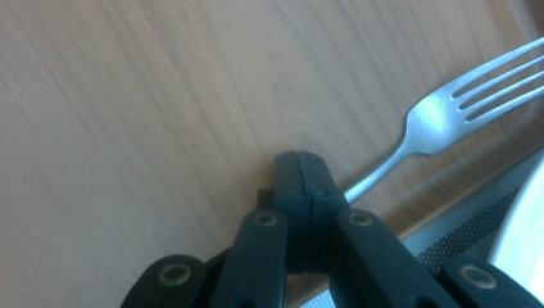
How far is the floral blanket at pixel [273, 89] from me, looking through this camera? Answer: I don't see any floral blanket in this image.
How far away does the spot at [452, 122] sit from the point where this was shot? Answer: 4.8 inches
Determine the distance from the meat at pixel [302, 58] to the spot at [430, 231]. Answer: No meat in view, so I can't say.
Locate the metal fork and estimate the distance from the camera (inches). Answer: [443, 121], 4.8 inches
